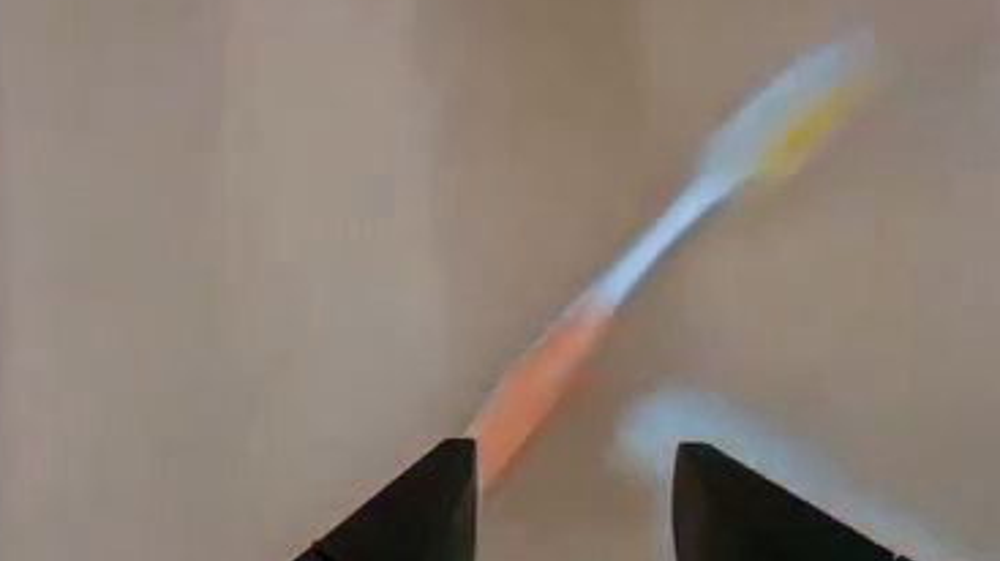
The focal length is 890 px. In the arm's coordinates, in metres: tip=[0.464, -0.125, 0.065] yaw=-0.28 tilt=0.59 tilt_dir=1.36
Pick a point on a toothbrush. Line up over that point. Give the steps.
Toothbrush: pixel (764, 142)
Going straight down, the gripper lands at: (560, 502)
Error right in the picture ≈ 0.044 m
Error up in the picture ≈ 0.074 m
Picture right, in the arm's axes = (cos(yaw), sin(yaw)) = (cos(-0.28), sin(-0.28)) = (0.961, -0.276)
Picture up, in the arm's axes = (-sin(yaw), cos(yaw)) = (0.276, 0.961)
Move = error right × picture right + error up × picture up = 0.044 × (0.961, -0.276) + 0.074 × (0.276, 0.961) = (0.063, 0.059) m
Goal = tip + move = (0.464, -0.125) + (0.063, 0.059) = (0.527, -0.066) m
Length of the move = √(0.063² + 0.059²) = 0.086 m
Lined up before the move (within 0.02 m)? 0.086 ≥ 0.02, so no
